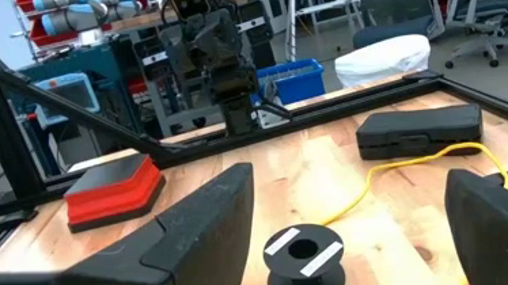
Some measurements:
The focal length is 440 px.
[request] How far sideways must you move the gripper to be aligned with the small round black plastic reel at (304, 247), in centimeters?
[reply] Maybe 1.8 cm left.
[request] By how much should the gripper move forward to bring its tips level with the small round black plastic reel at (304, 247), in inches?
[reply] I'd say 8.5 in.
